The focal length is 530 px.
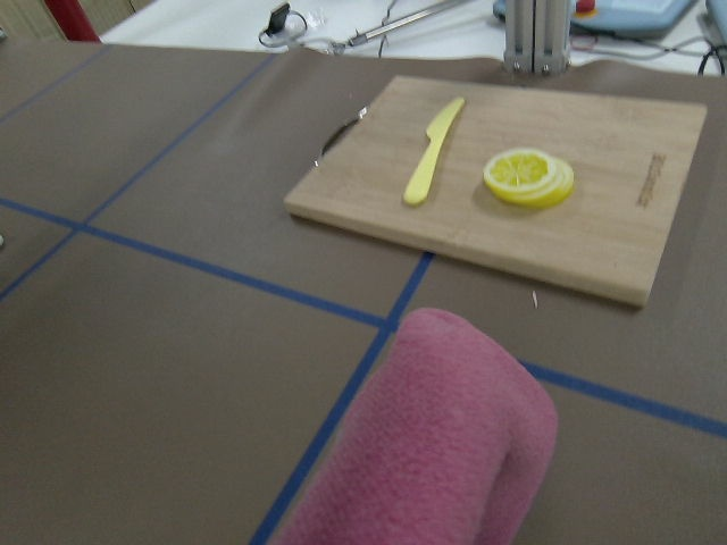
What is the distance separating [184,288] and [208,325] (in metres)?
0.058

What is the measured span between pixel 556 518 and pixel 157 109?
2.328ft

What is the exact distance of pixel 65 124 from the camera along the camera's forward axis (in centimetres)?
78.2

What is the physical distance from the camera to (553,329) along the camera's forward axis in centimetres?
37.0

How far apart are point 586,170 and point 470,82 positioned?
219 millimetres

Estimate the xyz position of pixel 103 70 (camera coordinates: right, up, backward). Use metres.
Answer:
(-0.445, 0.341, -0.894)

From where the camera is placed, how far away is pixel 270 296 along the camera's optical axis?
1.485 ft

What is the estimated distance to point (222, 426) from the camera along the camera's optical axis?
0.377m

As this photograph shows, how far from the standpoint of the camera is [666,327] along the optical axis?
1.158 ft

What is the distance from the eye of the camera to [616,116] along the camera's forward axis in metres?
0.494

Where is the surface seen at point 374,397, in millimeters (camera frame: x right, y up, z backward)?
(3, -42, -173)

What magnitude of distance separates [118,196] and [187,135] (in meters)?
0.123

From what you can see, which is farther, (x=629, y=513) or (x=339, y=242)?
(x=339, y=242)

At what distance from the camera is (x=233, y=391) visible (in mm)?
395

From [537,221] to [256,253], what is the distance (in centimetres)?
25.3

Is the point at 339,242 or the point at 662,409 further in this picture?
the point at 339,242

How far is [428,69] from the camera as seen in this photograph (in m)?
0.655

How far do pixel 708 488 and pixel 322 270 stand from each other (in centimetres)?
30.9

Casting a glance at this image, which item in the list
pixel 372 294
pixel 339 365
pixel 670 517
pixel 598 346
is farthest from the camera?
pixel 372 294

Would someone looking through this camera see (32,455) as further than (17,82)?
No

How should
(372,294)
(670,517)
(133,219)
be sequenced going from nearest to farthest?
(670,517), (372,294), (133,219)

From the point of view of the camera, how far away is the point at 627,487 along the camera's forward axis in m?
0.293

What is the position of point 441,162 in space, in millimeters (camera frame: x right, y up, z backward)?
(73, 103, -501)
